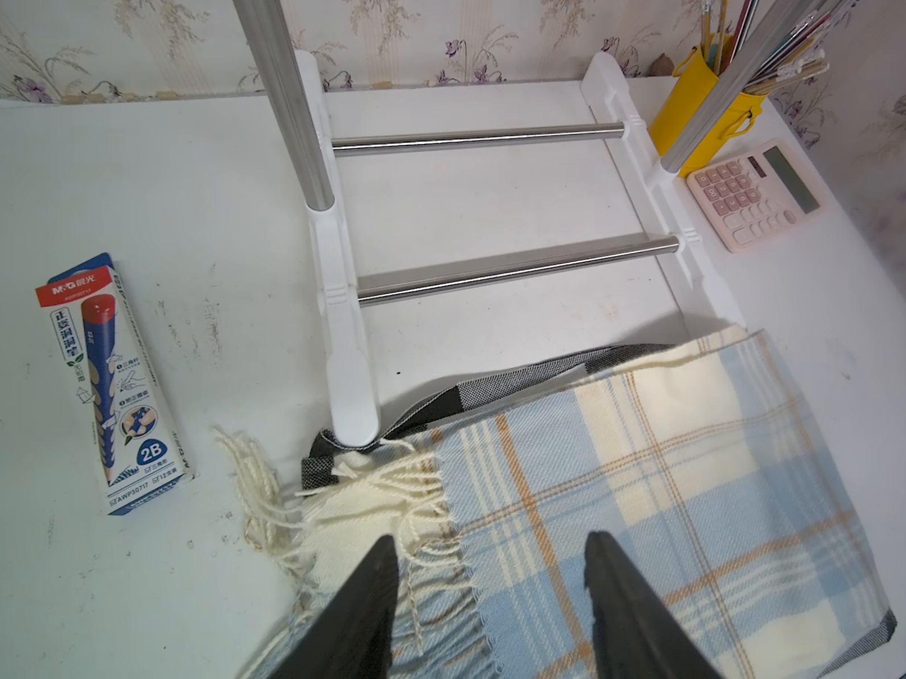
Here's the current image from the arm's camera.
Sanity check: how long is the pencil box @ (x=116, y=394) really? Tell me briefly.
Approximately 18.8 centimeters.
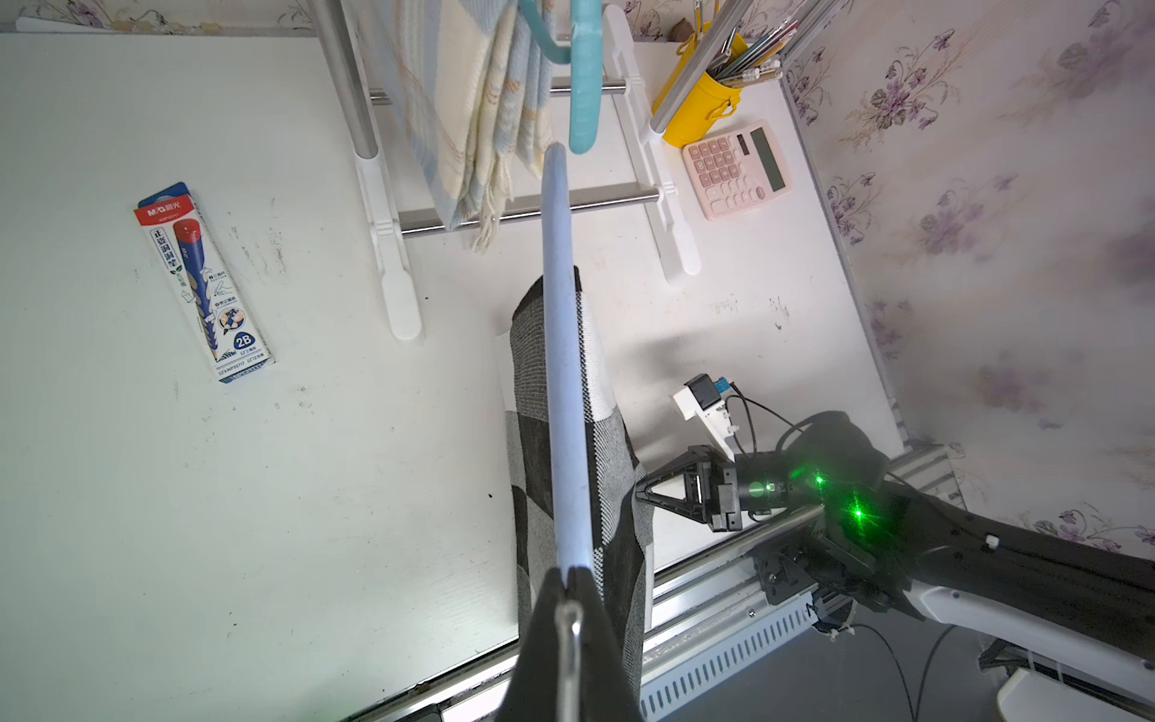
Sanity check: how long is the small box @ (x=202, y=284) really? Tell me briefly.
Approximately 19.6 centimeters.
